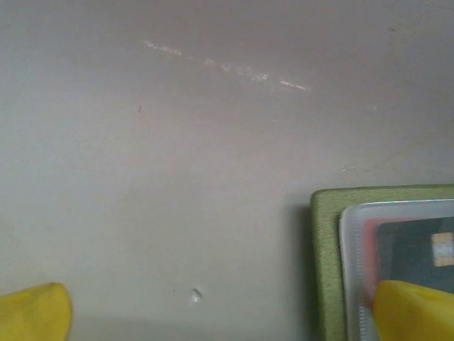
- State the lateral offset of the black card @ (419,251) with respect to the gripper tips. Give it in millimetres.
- 65 mm right.
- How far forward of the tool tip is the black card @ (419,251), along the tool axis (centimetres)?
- 1.0 cm.
